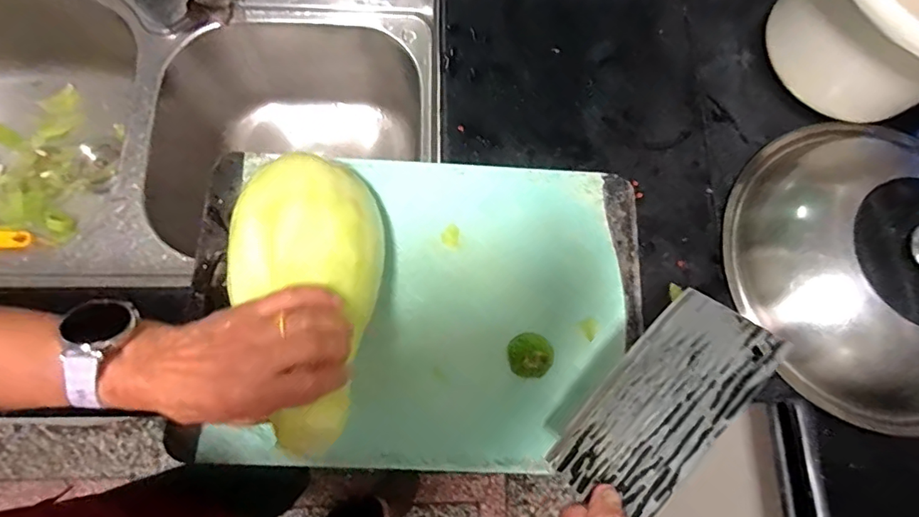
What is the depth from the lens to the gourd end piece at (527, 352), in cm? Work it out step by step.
Edges: (506, 355), (554, 355)
Real span across the line of sight: about 4.5 cm
Span in pixels = 554 - 506 = 48 px
Focal length: about 500 px
Distance = focal length * real span / span in pixels = 500 * 4.5 / 48 = 46.9 cm
